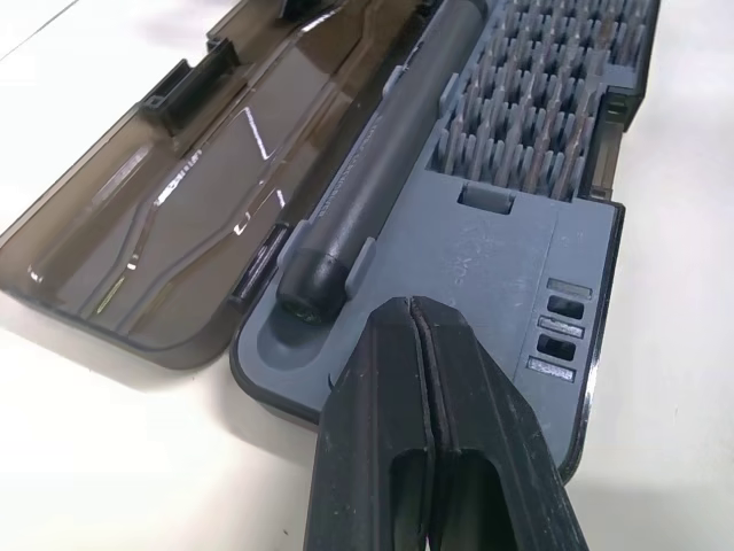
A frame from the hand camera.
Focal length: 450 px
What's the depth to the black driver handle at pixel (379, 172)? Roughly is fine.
12 cm
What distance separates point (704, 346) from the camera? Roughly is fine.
11 cm
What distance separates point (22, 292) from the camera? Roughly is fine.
13 cm
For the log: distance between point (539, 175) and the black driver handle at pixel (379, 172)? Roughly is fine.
4 cm
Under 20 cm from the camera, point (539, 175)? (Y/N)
Y
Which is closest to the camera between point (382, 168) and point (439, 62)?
point (382, 168)
